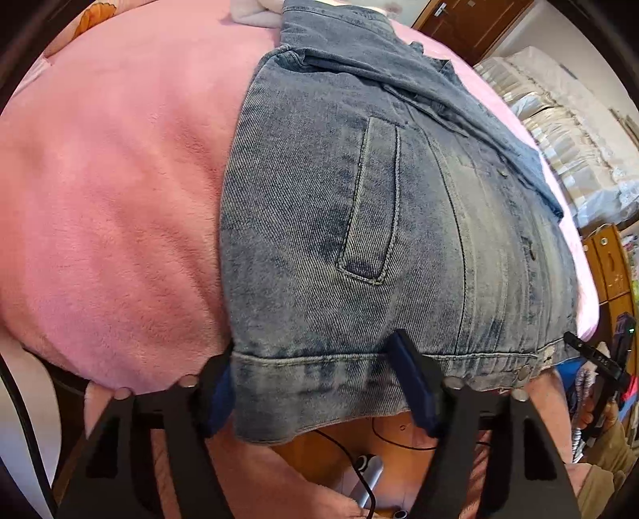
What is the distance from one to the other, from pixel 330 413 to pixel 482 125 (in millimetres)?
399

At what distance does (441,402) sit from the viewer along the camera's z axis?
65 mm

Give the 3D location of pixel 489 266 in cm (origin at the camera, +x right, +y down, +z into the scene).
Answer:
(11.1, -0.4, 13.2)

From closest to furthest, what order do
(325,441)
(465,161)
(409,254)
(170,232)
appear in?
(170,232)
(409,254)
(465,161)
(325,441)

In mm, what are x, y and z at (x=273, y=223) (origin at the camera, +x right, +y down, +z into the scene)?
(-18, -19, 97)

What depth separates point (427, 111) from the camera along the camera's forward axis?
0.615 feet

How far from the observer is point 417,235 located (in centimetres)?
11.4

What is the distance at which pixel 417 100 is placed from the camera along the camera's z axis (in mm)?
196

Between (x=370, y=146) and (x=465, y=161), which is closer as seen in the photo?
(x=370, y=146)

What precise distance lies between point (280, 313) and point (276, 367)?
0.02m

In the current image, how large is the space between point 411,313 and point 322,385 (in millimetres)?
51

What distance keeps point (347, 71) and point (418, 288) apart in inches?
8.12

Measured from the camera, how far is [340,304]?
0.10 meters

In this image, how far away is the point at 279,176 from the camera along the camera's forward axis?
103 millimetres

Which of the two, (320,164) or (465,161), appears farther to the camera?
(465,161)

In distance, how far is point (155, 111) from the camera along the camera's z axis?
0.296ft

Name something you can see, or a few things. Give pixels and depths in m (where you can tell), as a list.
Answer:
- folded denim jacket (359, 224): 0.104 m
- wooden dresser (609, 260)

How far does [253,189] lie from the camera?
9.8 centimetres
